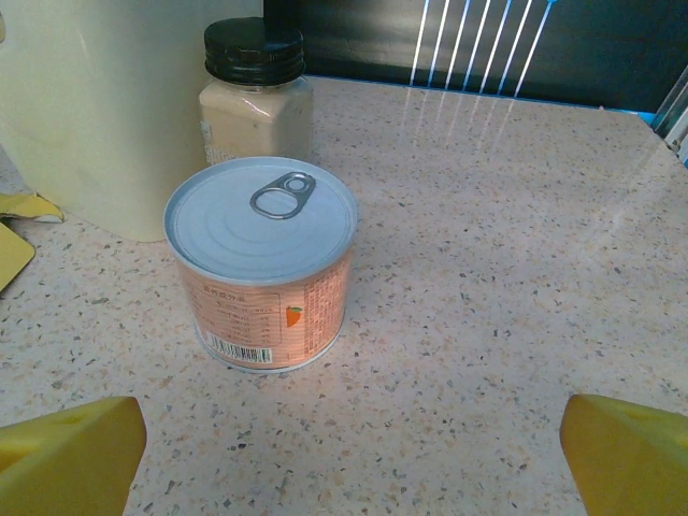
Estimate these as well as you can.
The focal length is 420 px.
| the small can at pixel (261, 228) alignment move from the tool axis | left 3 centimeters / up 1 centimeter |
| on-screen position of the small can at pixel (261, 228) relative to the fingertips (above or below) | above |
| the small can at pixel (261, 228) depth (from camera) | 16 centimeters |
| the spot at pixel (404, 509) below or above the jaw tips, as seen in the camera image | below |
